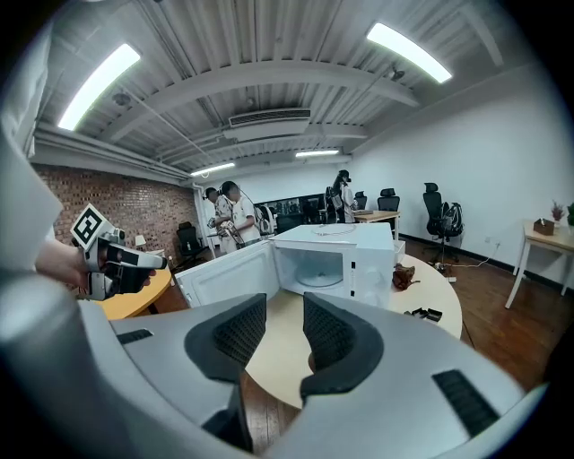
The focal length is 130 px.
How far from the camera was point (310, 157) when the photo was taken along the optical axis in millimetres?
4074

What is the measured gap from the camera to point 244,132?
2237 mm

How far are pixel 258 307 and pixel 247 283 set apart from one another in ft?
1.390

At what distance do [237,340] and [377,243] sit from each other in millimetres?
370

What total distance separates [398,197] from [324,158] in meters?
2.691

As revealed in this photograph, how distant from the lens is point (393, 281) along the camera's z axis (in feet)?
1.521

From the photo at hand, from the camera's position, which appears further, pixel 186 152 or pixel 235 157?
pixel 235 157

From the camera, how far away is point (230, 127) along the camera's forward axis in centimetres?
216.2

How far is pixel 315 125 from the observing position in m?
2.816

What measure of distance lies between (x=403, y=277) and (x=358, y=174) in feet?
14.156

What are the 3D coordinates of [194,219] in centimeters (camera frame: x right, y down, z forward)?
(-315.1, -28.9, 417.4)

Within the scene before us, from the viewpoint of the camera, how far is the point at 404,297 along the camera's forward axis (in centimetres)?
37.5

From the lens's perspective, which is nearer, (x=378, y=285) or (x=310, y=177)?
(x=378, y=285)

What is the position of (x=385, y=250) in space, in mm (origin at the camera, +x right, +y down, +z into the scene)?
(236, 54, 275)

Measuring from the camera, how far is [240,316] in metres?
0.073

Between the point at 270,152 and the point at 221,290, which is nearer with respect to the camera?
the point at 221,290

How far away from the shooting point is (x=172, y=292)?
1.836m
